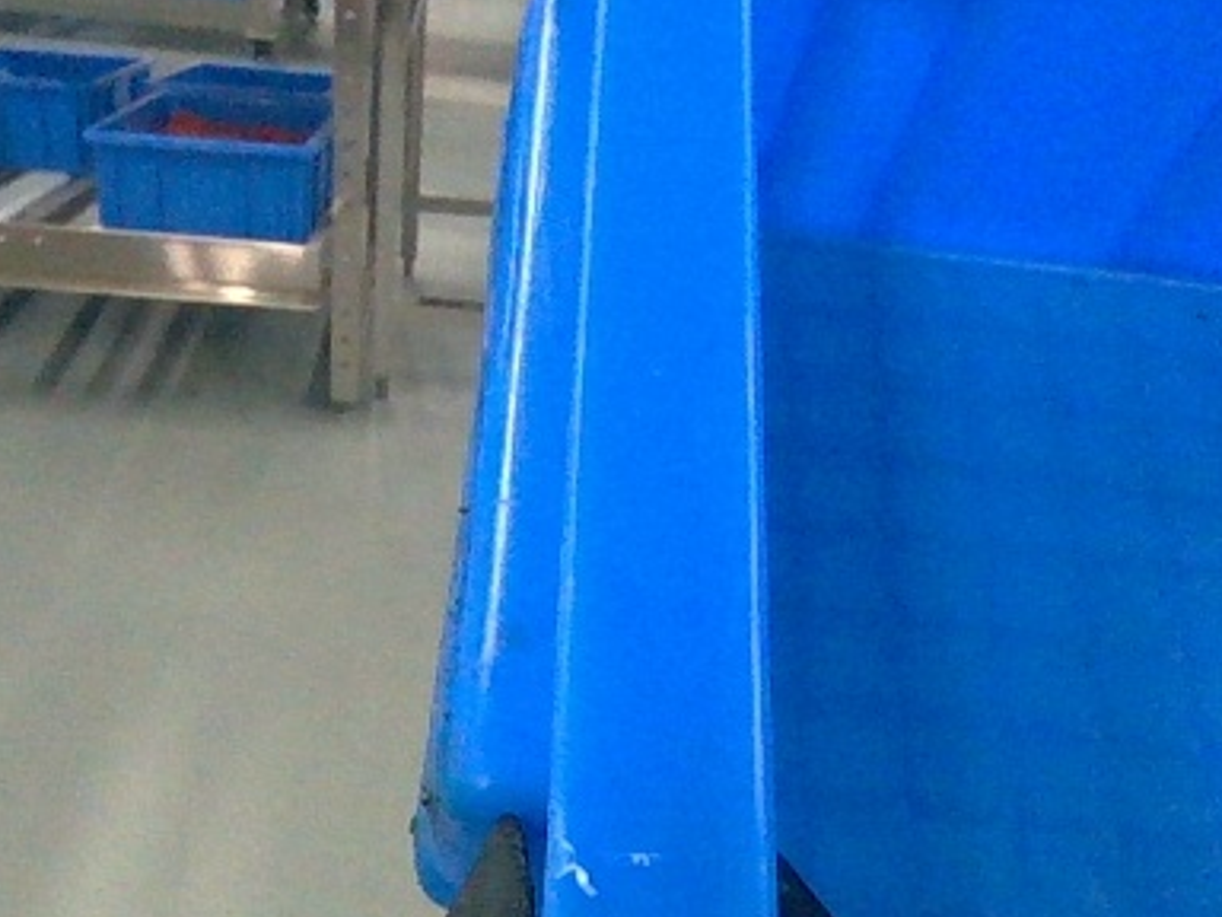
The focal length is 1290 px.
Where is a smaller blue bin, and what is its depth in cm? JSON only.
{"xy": [275, 202], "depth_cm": 184.4}
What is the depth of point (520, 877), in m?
0.084
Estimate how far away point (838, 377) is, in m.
0.294
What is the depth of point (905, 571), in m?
0.278
